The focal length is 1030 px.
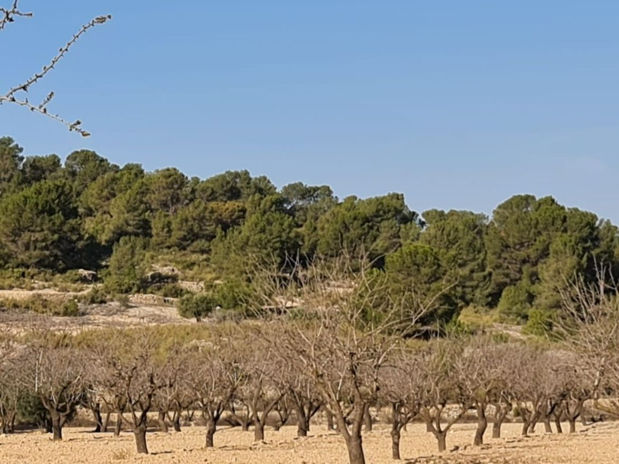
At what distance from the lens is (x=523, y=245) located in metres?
69.7

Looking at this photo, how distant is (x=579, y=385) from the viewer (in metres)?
37.1

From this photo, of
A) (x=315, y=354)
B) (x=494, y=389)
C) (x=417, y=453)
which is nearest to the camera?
(x=315, y=354)

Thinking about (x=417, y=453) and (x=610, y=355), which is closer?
(x=610, y=355)

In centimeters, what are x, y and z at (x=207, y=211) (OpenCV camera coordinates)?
(-783, -156, 7966)

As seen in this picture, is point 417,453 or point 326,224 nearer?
point 417,453

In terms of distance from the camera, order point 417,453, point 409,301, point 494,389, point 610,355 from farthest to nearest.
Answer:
point 409,301
point 494,389
point 417,453
point 610,355

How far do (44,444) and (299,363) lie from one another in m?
10.9

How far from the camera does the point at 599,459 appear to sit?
24.3 meters

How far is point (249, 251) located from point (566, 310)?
126 feet

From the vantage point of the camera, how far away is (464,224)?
246ft

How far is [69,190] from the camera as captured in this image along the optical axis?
7360 cm

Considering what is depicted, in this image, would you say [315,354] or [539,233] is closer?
[315,354]

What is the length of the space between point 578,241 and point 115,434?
38890 mm

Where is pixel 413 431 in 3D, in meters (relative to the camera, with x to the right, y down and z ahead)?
(4.02, 7.67, 40.00)

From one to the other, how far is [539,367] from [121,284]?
36.2m

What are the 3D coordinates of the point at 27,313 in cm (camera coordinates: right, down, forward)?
(-1540, 446, 5743)

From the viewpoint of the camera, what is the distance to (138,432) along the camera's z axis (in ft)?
86.6

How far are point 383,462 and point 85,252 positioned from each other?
5357 cm

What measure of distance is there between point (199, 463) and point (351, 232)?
162 ft

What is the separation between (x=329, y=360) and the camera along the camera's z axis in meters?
21.0

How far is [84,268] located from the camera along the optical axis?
2889 inches

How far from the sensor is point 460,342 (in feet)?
121
